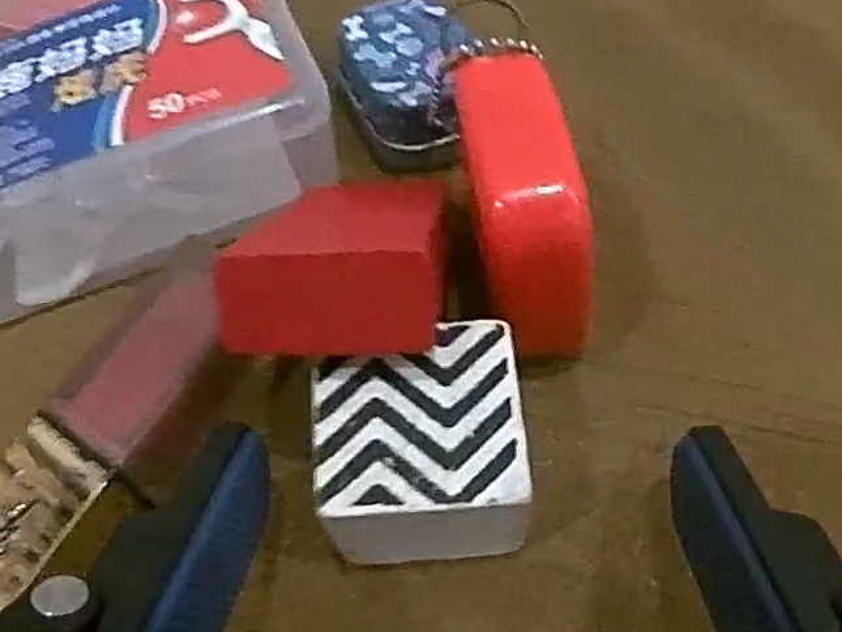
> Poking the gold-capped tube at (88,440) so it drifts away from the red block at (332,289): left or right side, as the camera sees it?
Right
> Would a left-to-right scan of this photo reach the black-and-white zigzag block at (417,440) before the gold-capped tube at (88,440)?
No
